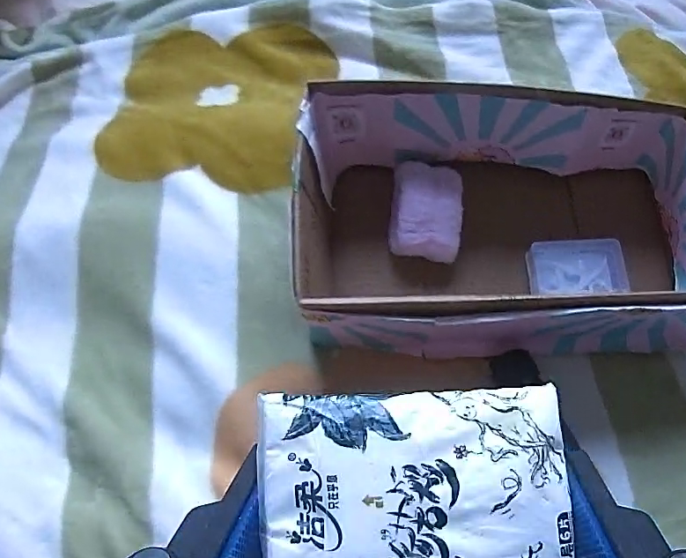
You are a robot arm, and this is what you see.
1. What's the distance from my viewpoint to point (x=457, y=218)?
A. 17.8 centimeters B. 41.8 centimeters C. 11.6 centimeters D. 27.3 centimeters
B. 41.8 centimeters
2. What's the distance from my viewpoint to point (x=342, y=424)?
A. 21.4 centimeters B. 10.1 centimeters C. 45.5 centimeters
B. 10.1 centimeters
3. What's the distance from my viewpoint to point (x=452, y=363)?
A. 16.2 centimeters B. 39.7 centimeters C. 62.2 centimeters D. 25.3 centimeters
B. 39.7 centimeters
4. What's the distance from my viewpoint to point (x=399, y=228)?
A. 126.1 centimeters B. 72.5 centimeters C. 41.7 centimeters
C. 41.7 centimeters
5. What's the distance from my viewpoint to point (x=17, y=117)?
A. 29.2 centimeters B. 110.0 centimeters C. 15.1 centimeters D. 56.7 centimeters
D. 56.7 centimeters
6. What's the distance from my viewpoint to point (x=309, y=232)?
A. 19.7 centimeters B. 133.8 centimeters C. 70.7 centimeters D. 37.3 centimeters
D. 37.3 centimeters
